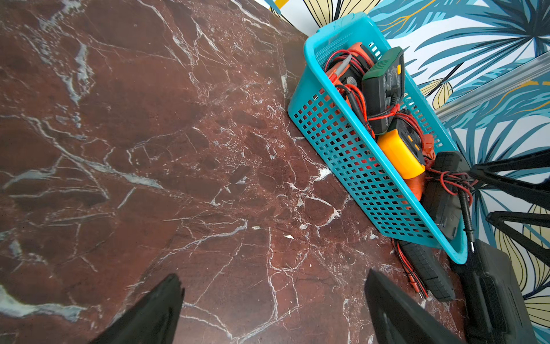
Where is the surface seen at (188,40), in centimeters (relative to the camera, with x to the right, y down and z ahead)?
(-12.0, -16.9, 26.8)

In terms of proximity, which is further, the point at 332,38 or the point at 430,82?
the point at 430,82

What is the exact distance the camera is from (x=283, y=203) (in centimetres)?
26.7

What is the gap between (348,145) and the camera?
26.7 centimetres

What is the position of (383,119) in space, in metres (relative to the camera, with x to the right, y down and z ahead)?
(0.141, -0.063, 0.250)

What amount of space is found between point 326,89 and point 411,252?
305 mm

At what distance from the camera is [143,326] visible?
69mm

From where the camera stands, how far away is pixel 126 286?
0.162m

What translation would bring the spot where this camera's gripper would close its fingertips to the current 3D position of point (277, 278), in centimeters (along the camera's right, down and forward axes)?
(0.3, 7.0, 13.6)

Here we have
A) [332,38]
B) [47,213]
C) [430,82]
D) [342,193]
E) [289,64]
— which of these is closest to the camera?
[47,213]

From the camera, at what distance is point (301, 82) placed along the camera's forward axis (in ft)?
0.878

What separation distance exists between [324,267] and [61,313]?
0.263 meters

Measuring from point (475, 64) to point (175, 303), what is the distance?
0.840 m

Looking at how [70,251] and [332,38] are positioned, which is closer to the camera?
[70,251]

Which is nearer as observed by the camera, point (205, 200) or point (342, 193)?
point (205, 200)

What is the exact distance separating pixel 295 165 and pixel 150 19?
0.265 m

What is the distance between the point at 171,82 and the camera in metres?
0.237

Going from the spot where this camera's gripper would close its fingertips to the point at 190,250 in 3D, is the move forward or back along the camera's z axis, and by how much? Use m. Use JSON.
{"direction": "forward", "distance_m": 0.099}

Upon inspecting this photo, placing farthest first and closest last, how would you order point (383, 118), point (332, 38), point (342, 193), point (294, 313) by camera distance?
1. point (342, 193)
2. point (332, 38)
3. point (383, 118)
4. point (294, 313)

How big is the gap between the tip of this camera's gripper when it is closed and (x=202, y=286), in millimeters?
131

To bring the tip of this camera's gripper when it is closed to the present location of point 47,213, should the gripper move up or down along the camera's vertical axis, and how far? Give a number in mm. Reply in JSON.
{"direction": "up", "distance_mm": 19}

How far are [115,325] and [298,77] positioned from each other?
389mm

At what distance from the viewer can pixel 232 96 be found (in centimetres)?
27.8

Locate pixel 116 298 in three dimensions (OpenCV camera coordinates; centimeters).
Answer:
(-12.9, 9.8, 15.7)

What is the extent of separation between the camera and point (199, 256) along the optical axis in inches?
7.74

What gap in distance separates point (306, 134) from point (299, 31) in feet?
0.830

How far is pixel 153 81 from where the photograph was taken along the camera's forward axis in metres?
0.225
